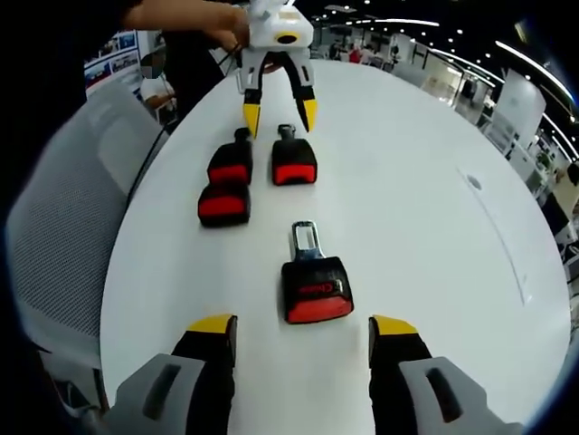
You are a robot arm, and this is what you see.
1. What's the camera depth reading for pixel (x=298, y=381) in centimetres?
10.9 centimetres
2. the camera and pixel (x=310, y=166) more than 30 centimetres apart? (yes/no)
No
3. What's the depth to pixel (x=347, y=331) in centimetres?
13.3 centimetres
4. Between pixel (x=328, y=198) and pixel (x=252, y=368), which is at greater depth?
Pixel (x=328, y=198)
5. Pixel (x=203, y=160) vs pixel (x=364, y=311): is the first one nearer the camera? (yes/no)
No
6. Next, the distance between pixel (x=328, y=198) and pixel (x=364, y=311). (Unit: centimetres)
12.6 centimetres
